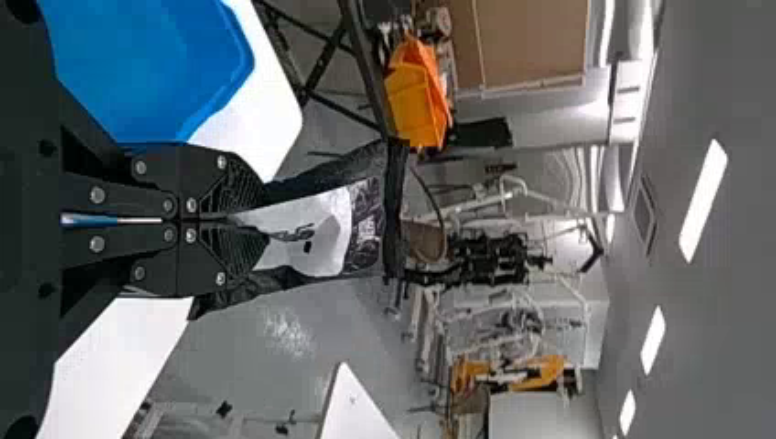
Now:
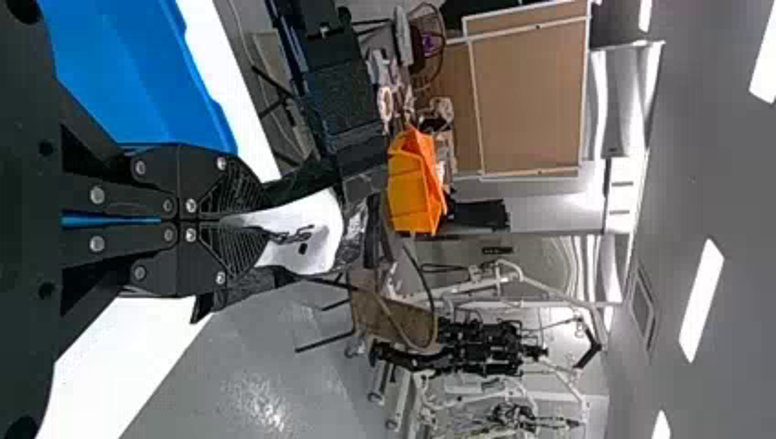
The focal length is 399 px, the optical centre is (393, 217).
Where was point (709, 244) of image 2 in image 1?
[714, 145]
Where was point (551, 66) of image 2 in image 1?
out of view
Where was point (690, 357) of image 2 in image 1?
[689, 258]
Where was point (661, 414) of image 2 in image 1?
[658, 310]
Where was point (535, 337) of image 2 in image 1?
[540, 248]
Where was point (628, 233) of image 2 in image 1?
[633, 142]
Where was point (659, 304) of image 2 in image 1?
[660, 210]
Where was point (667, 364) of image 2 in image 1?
[667, 266]
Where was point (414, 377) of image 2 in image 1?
[426, 293]
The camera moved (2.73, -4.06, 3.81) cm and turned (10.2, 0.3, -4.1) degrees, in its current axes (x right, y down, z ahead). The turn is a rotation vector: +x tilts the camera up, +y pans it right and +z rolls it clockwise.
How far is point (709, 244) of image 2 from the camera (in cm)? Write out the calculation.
In image 1: (714, 145)
Lens distortion: small
Corrected for the turn = (714, 145) rotated by (-10.2, -0.3, 4.1) degrees = (709, 239)
Parallax in y = 239 − 244 = -5 px, too small to triangulate
Estimated depth ≈ 311.6 cm
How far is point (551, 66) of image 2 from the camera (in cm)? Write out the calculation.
In image 1: out of view, so can't triangulate
Estimated depth ≈ 322.1 cm
